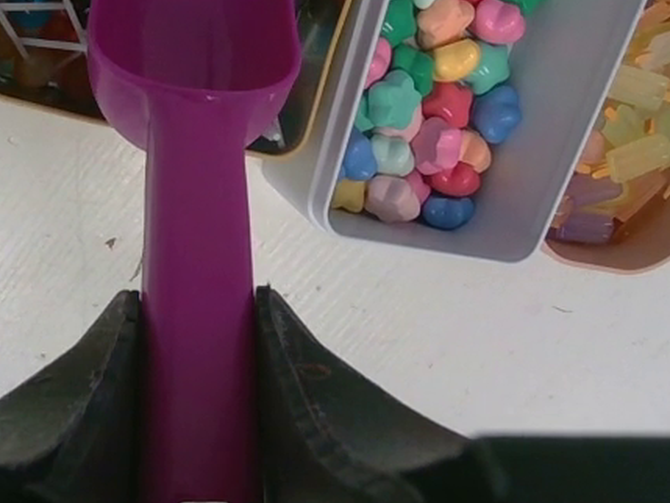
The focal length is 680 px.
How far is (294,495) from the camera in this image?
0.08m

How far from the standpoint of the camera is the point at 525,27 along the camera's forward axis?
0.30m

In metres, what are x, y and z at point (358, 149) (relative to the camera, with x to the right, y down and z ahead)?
(0.008, -0.040, 0.269)

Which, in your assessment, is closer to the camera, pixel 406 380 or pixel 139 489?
pixel 139 489

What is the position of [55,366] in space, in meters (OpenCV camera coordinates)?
(-0.041, 0.017, 0.094)

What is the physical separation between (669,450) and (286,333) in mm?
81

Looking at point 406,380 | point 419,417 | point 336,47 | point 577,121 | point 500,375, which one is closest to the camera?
point 419,417

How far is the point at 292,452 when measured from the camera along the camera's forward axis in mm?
79

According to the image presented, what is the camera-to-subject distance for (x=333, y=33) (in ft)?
0.78

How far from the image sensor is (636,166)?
12.94 inches

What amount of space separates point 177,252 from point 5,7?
0.439ft

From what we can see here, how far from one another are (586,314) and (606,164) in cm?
10.5

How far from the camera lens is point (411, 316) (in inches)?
13.89

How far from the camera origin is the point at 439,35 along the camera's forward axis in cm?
27.9

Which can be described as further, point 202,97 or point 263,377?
point 202,97

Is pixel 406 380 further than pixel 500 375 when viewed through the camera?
No

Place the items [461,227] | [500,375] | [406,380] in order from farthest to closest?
[500,375] → [406,380] → [461,227]

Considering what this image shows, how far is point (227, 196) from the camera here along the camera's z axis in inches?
5.48

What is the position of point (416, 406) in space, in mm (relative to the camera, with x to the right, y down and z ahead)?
(41, 83, 378)

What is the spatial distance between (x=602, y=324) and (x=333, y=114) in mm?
243

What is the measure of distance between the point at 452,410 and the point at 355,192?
16.0 centimetres

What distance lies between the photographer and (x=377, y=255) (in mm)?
329

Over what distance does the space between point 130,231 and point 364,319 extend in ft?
0.41
